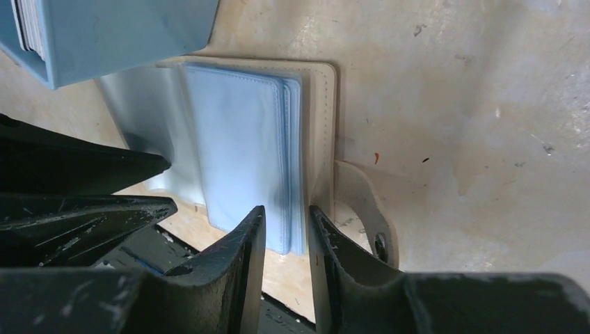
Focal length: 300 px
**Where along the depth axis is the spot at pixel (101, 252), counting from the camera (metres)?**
Around 0.170 metres

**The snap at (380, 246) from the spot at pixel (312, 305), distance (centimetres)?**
Around 9.8 centimetres

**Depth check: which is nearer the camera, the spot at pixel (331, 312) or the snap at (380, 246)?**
The spot at pixel (331, 312)

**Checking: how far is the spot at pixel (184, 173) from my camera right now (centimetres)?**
Around 19.6 centimetres

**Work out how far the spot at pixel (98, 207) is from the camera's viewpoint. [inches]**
Around 5.9 inches

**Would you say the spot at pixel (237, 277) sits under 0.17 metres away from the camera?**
Yep

